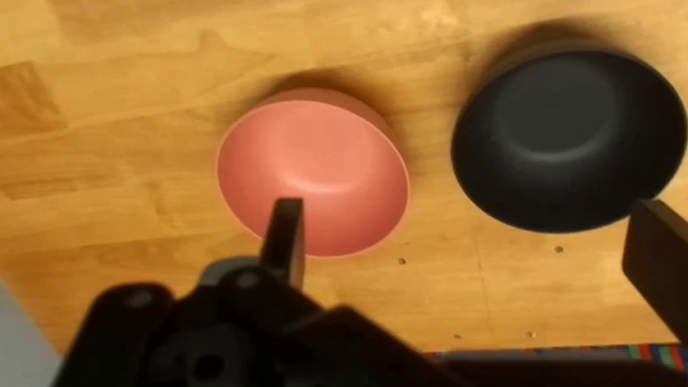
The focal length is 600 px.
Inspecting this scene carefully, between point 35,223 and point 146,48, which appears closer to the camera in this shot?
point 146,48

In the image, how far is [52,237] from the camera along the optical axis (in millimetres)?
722

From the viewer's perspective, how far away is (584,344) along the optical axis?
0.687 m

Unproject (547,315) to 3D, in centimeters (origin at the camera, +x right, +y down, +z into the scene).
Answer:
(22.3, 13.4, 66.8)

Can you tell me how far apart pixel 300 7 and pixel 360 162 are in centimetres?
15.5

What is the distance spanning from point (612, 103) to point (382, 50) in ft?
0.636

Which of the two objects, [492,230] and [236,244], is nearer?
[492,230]

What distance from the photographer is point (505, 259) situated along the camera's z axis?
2.048 feet

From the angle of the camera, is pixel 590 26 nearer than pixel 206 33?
Yes

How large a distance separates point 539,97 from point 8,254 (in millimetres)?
652

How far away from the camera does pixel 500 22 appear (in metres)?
0.467

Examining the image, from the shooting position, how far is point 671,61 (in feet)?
1.524

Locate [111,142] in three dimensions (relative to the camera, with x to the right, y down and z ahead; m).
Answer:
(-0.236, -0.052, 0.613)

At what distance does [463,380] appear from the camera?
8.4 cm

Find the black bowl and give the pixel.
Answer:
(567,137)

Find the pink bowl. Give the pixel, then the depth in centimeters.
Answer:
(318,158), 57.5 centimeters

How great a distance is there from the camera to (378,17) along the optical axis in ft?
1.582

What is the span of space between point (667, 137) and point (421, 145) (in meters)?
0.200

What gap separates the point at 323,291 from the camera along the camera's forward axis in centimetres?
70.5
